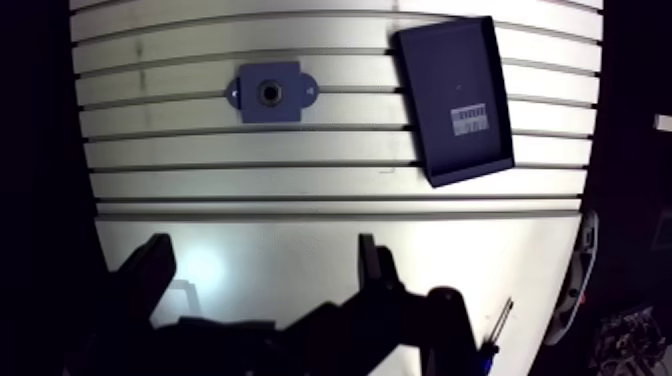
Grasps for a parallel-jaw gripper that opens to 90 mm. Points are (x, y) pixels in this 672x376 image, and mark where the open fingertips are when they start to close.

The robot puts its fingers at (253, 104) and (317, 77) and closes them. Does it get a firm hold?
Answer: No

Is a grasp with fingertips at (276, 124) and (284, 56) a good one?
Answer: Yes

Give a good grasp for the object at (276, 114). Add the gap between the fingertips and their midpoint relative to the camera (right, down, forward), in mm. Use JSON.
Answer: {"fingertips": [[280, 56], [281, 125]], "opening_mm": 90, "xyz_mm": [-65, -137, 472]}

